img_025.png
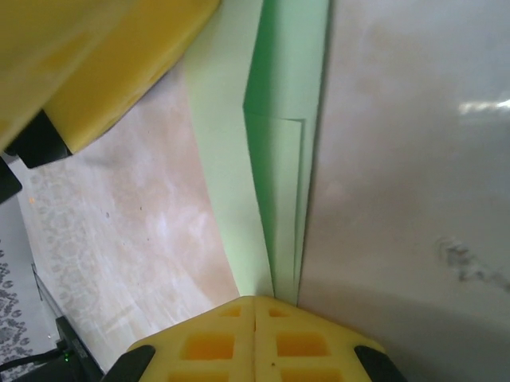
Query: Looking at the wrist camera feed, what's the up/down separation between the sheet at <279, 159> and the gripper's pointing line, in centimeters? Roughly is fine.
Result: Up: 5 cm.
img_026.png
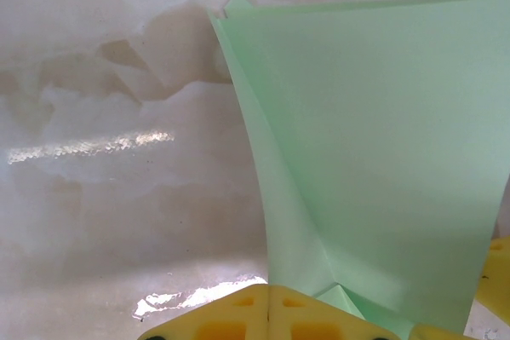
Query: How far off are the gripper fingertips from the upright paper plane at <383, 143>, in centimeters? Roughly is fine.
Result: 6 cm.
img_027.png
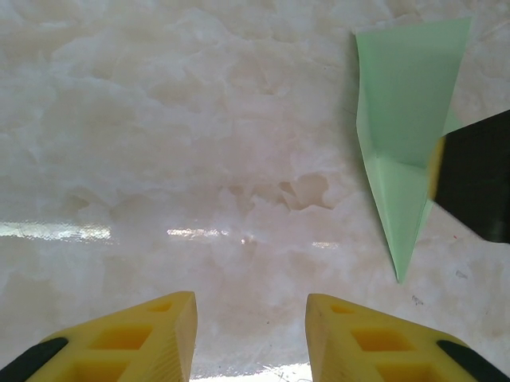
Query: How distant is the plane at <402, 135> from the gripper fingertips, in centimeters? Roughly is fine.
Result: 21 cm.
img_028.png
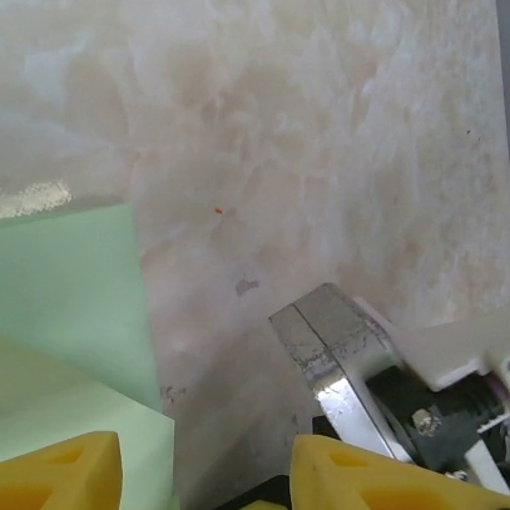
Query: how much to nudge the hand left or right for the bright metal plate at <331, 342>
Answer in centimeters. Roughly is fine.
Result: Right: 3 cm.
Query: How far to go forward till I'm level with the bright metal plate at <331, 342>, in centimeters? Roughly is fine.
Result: 3 cm.
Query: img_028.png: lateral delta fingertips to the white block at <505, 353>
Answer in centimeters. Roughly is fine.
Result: Right: 6 cm.
